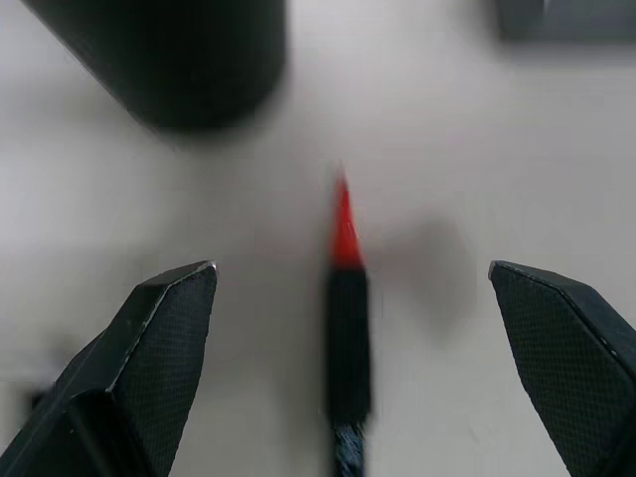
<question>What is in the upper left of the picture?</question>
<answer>It is a dark, rounded object that looks like a cup or container.</answer>
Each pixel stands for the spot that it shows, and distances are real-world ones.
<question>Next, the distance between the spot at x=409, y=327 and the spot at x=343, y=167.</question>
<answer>About 2 inches apart.</answer>
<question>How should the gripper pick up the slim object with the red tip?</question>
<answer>Close the fingers gently on the sides of its dark body, keeping clear of the pointed end.</answer>
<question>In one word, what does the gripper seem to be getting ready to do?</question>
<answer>Grasping</answer>
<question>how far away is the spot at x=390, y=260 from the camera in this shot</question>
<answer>Approximately 5 inches.</answer>
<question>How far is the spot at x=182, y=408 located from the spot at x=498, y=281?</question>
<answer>3 inches</answer>
